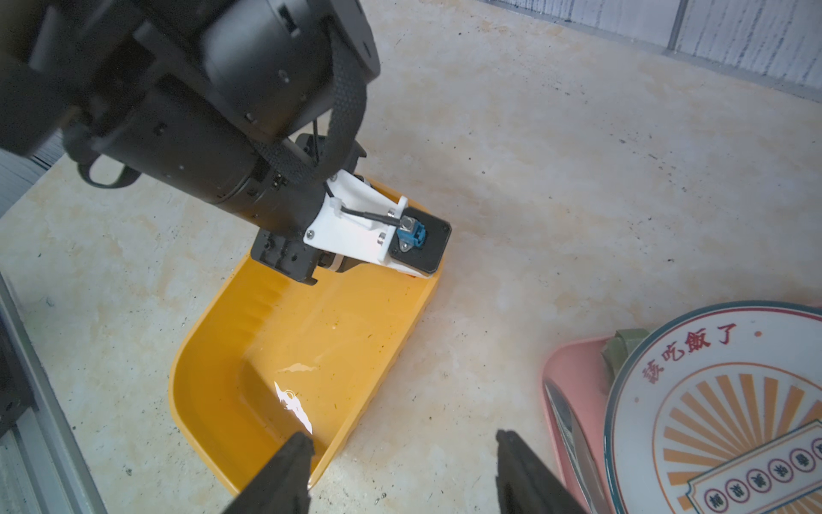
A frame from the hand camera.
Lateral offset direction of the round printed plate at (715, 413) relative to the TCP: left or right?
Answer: Right.
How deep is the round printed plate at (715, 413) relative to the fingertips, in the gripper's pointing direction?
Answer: Approx. 7.6cm.
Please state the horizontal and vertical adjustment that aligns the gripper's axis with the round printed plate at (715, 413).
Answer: 21.3cm to the right, 8.1cm down.
